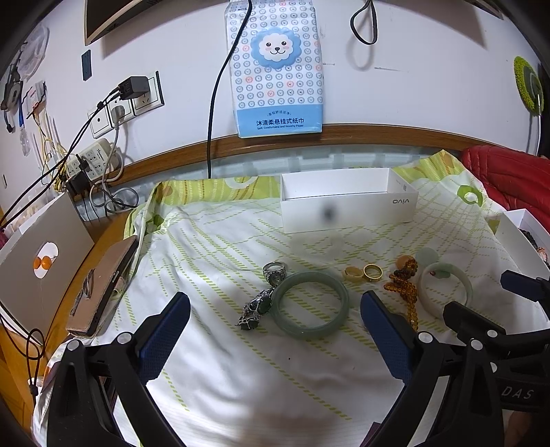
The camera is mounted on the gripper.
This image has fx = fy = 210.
The point at x=171, y=154 appears at a camera distance of 39 cm.
Seen from the camera, the point at x=118, y=108 lies at a depth of 33 cm.
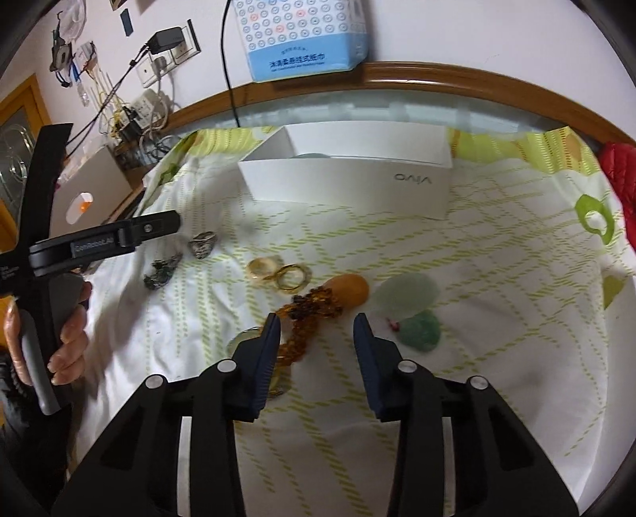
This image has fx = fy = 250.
The point at x=305, y=231 appears at a camera distance of 19 cm.
Seen from the camera, the point at x=404, y=259 lies at a depth of 15 cm.
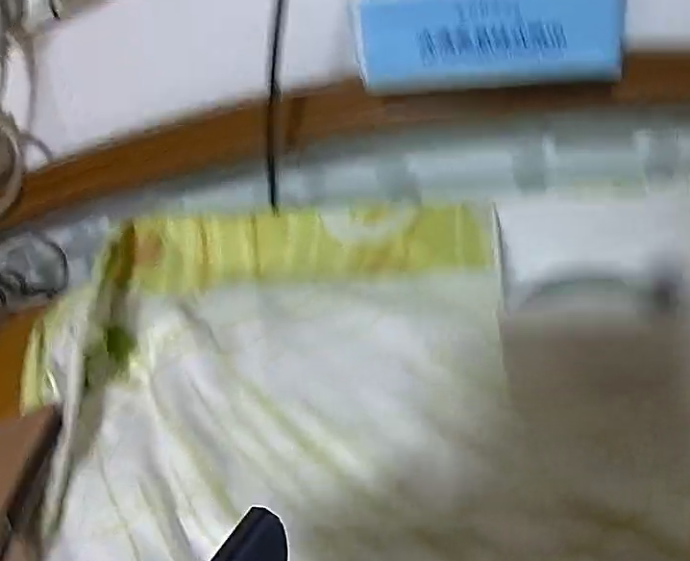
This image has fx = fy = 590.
The point at x=60, y=130 appears at a camera distance of 47 cm.
Seen from the camera, the point at x=124, y=117 lies at a depth of 45 cm.
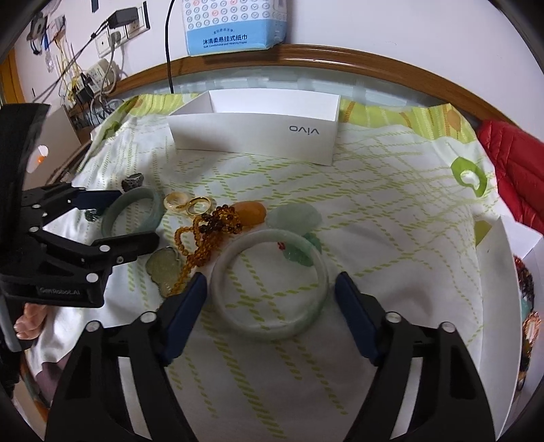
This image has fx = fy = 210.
The point at x=320, y=239 appears at a camera distance of 14 cm.
Seen from the camera, the point at x=404, y=358 lies at a depth of 5 cm.
